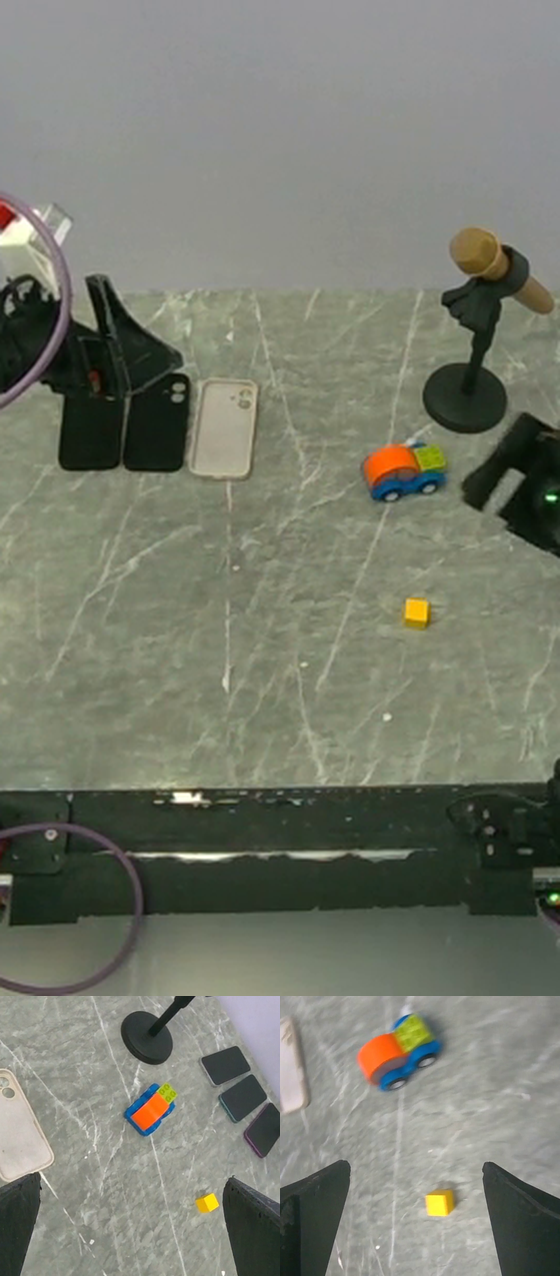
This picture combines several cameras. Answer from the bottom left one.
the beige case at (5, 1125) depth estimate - 0.420 m.
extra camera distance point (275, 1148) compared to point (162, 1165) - 0.174 m.
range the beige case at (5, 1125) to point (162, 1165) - 0.254 m.
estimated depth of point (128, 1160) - 0.503 m.
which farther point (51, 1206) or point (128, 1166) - Point (128, 1166).
